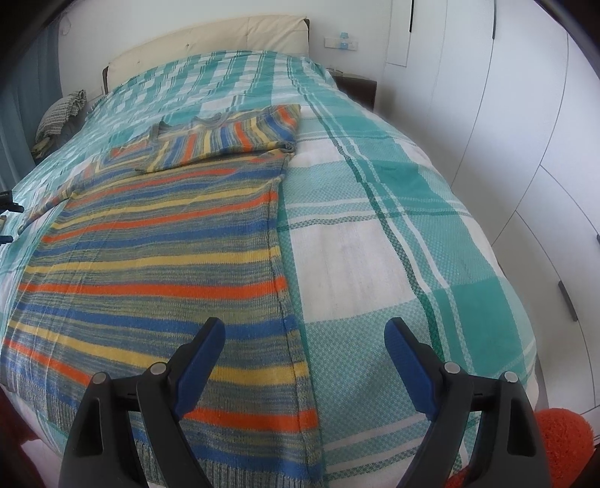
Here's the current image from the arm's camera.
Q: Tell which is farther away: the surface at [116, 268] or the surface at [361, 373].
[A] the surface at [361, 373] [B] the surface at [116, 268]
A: B
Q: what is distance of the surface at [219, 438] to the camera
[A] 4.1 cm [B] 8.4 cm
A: B
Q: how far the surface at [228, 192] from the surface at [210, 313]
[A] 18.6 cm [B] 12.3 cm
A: B
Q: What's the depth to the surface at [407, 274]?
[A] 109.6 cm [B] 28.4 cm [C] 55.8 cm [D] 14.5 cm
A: D
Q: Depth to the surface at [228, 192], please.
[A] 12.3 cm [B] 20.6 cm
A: B
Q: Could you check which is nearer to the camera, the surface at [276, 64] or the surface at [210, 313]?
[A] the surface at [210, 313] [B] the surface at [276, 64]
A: A
